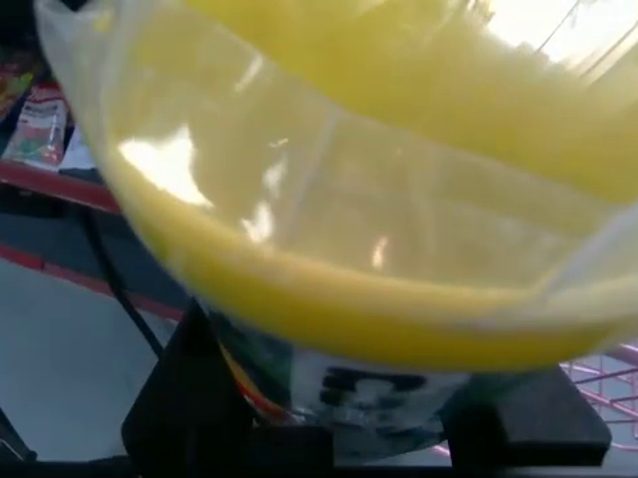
What is the Euclidean distance between point 45,421 and point 124,283 in cm? Reply in plain English.
Around 38.2 centimetres.
Say the depth of point 124,283. Give it in cm. Reply in plain English.
Around 100.9 centimetres.
How far would I have to move to get from point 100,250 to point 43,363 in a straight line in cm? Reply in plain English.
That's roughly 32.7 centimetres.
Please compute the straight-line distance between point 1,60 and point 64,223. Give it in cm. Reply in plain English.
I'd say 44.4 centimetres.
